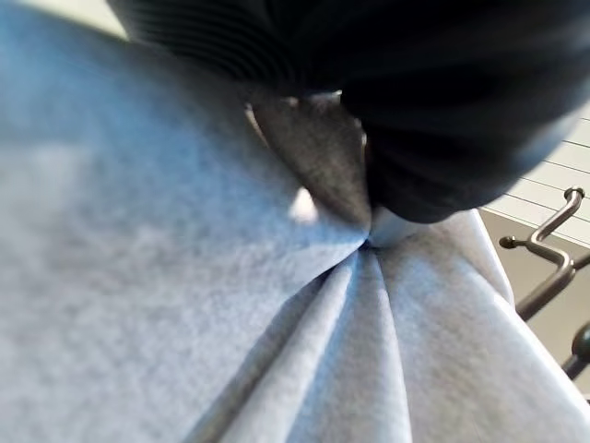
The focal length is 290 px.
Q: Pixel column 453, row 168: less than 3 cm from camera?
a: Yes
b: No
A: b
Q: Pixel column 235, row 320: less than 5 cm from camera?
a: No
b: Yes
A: a
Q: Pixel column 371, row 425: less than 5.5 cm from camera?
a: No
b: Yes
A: a
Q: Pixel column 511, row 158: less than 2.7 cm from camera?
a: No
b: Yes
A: a
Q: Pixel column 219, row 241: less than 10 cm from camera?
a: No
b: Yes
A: b
